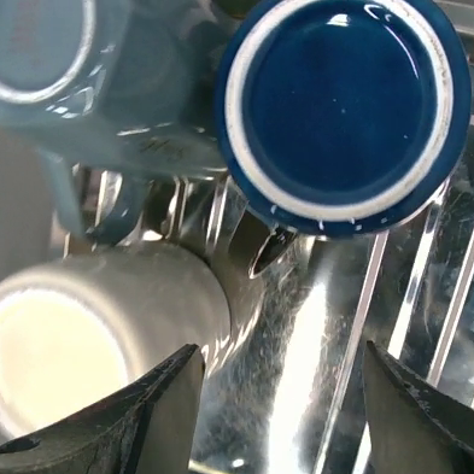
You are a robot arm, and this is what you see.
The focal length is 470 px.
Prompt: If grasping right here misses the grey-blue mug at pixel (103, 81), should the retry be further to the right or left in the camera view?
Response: left

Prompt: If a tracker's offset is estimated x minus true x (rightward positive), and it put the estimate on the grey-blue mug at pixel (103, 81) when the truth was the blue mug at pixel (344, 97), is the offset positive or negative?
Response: negative

